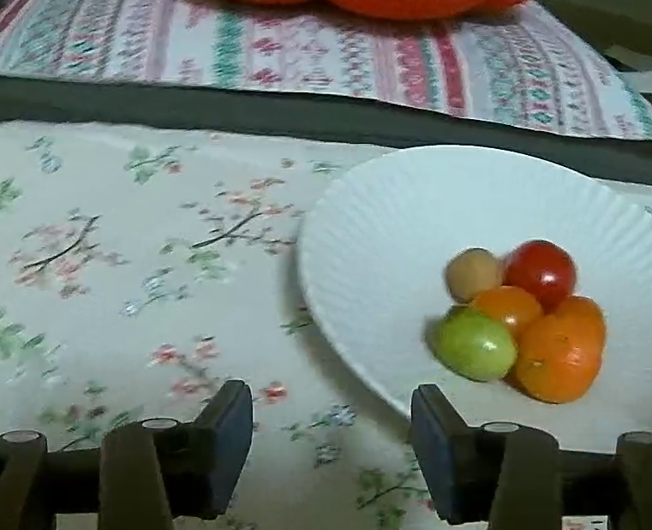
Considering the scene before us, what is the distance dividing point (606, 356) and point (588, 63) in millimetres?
279

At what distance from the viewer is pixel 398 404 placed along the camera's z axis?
0.209 metres

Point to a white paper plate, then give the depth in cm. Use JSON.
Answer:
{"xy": [394, 230], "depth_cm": 31.1}

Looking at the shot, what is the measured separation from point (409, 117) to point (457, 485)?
1.079ft

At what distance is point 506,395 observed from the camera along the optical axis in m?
0.257

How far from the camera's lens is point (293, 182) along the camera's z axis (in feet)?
1.165

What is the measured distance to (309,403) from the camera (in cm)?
25.2

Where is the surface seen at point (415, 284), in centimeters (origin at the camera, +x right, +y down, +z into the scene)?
(4.2, 0.9, 29.9)

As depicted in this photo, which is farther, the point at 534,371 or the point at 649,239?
the point at 649,239

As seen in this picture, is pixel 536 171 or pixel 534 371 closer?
pixel 534 371

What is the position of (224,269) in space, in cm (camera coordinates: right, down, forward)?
(-4.9, 0.2, 30.4)

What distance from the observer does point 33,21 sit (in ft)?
1.222

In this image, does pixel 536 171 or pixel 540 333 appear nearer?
pixel 540 333

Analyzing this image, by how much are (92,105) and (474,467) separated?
1.086 feet

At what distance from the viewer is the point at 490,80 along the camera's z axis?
418mm

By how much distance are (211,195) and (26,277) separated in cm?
10.8

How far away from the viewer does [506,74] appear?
0.424 m

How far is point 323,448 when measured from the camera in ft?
0.779
